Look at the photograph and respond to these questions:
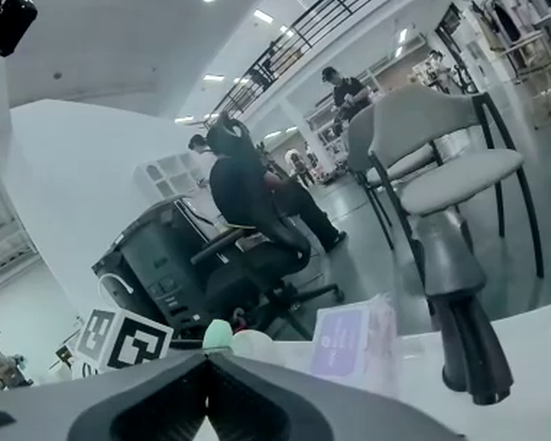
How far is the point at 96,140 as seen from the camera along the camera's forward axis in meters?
2.17

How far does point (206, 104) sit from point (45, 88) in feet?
17.31

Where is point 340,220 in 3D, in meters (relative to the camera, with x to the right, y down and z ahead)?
(0.689, -0.006, 2.374)

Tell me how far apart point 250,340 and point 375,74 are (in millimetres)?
6183

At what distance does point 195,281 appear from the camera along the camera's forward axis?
1.26 metres

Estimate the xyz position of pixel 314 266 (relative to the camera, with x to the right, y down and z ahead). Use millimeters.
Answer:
(314, 357, 1730)

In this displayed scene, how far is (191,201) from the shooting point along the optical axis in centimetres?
163.1

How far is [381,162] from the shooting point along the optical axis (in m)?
0.87

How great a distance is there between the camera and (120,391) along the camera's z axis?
0.05 m

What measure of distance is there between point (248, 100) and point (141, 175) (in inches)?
184.66

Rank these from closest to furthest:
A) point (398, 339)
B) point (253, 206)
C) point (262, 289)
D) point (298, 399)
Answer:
point (298, 399) → point (398, 339) → point (262, 289) → point (253, 206)

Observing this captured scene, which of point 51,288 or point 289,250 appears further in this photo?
point 51,288

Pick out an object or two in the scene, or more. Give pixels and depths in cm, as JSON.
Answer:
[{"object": "soap", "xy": [217, 336], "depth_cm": 29.6}]

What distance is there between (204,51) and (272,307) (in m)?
7.16

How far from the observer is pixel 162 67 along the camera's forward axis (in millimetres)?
5181

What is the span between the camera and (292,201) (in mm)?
1692

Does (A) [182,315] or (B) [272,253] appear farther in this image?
(A) [182,315]

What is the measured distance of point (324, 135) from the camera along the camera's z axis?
18.807ft
